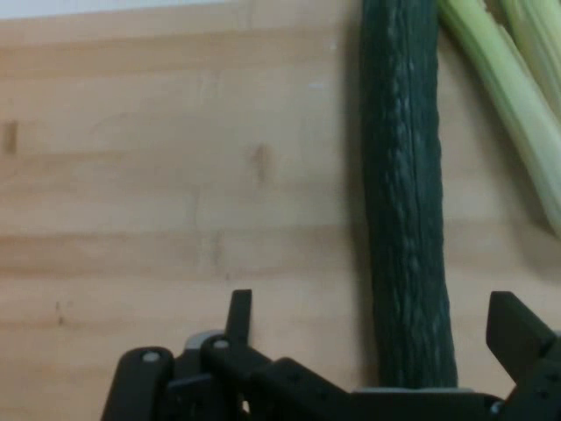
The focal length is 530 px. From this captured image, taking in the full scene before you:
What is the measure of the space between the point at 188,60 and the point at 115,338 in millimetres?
164

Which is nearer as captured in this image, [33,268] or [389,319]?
[389,319]

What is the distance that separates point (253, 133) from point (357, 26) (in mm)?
86

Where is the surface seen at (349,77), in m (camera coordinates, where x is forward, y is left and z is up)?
(0.303, -0.039, 0.075)

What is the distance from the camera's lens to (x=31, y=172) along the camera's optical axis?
0.312m

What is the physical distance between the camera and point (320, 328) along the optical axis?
279 millimetres

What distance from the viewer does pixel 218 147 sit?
303 millimetres

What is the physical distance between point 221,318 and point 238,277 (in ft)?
0.078

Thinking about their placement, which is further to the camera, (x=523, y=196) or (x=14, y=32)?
(x=14, y=32)

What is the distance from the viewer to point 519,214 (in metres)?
0.280

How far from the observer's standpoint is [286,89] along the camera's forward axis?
0.305 m

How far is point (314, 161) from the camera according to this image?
0.971 feet

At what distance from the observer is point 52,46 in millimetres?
327

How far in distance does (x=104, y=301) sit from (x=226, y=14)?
0.180m

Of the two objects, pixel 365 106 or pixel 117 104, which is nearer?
pixel 365 106

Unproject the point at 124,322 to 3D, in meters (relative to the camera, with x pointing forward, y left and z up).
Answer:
(0.290, 0.085, -0.061)

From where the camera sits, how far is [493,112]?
29.1cm

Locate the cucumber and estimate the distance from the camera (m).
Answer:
[404,203], 0.250 m
